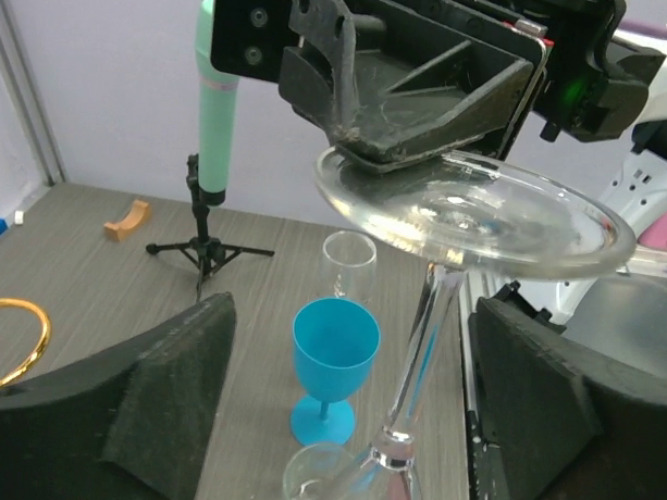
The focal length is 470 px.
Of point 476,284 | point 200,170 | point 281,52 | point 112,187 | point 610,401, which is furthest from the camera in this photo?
point 112,187

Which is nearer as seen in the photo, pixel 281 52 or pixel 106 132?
pixel 281 52

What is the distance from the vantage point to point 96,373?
0.086 meters

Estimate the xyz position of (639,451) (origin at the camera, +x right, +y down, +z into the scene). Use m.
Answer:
(0.040, 0.026, 0.059)

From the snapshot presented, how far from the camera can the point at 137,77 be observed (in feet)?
2.418

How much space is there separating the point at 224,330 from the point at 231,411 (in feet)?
1.489

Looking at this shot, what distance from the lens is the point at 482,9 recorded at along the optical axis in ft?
0.613

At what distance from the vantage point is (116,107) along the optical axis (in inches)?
30.54

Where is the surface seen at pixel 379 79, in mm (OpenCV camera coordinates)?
(15, -55, 151)

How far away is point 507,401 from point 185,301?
2.005ft

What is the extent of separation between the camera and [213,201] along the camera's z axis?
543 mm

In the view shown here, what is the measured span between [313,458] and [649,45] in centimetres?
43.1

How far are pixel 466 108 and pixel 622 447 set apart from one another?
0.304 feet

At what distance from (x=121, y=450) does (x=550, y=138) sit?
0.901 feet

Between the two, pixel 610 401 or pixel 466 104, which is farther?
pixel 466 104

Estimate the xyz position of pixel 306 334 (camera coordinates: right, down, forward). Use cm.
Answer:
(-2.6, 8.4, 47.4)

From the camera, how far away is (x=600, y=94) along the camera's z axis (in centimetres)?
24.3

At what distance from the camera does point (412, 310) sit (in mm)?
691

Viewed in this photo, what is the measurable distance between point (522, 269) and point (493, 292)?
0.661 meters

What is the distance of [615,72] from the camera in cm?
24.4

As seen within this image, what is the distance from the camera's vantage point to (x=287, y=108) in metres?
0.727

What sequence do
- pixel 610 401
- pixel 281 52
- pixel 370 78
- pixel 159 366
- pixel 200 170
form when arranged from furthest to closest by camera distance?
pixel 200 170
pixel 281 52
pixel 370 78
pixel 159 366
pixel 610 401

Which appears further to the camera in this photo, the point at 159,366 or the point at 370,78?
the point at 370,78
